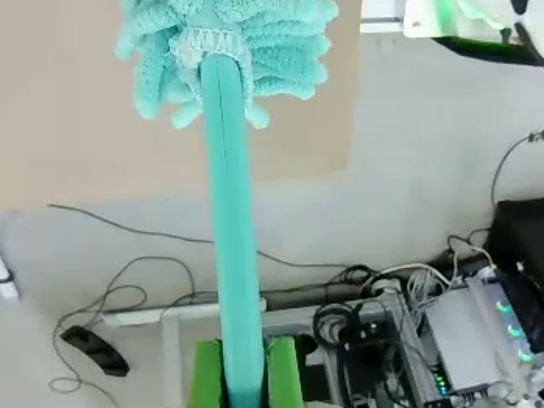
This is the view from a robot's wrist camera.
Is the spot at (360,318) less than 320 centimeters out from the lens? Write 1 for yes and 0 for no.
1

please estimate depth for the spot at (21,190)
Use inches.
20.0 inches

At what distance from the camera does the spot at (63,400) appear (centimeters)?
240.1 centimeters

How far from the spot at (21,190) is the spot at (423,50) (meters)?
1.261 meters

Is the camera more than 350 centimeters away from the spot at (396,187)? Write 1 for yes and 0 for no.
0

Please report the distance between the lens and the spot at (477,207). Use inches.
76.0 inches

